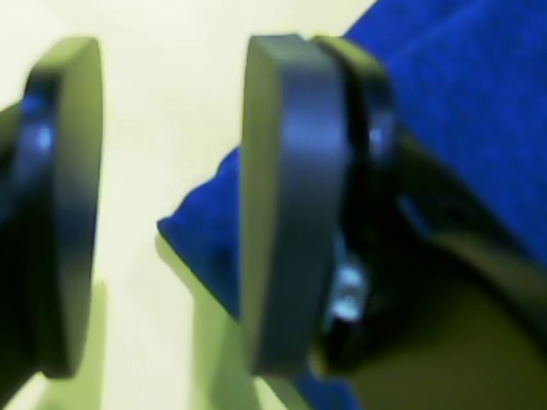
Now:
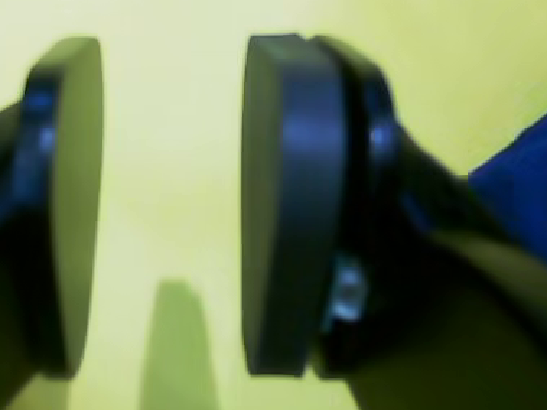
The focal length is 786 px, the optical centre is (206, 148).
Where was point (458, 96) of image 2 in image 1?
[144, 169]
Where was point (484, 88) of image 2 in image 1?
[171, 155]
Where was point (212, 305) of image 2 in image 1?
out of view
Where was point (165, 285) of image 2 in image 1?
out of view
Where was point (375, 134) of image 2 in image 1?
on the gripper
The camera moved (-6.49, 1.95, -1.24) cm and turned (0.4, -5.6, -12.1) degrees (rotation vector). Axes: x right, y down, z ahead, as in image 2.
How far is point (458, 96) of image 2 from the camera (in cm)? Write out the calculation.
Same point in image 1: (144, 169)
Lens distortion: small
With the camera's turn undone = (144, 169) rotated by (-0.4, 5.6, 12.1) degrees = (217, 169)
Parallax in x = 217 - 458 = -241 px
Pixels from centre = 217 - 206 = 11 px
Depth = (focal length * move right - pixels from centre * move ahead) / parallax = (786 * (-6.49) - 11 * (-1.24)) / (-241) = (-5101.14 - (-13.64)) / (-241) = -5087.5 / (-241) = 21.1 cm
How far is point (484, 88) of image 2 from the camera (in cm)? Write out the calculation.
Same point in image 1: (171, 155)
Lens distortion: small
With the camera's turn undone = (171, 155) rotated by (-0.4, 5.6, 12.1) degrees = (246, 161)
Parallax in x = 246 - 484 = -238 px
Pixels from centre = 246 - 206 = 40 px
Depth = (focal length * move right - pixels from centre * move ahead) / parallax = (786 * (-6.49) - 40 * (-1.24)) / (-238) = (-5101.14 - (-49.6)) / (-238) = -5051.54 / (-238) = 21.2 cm
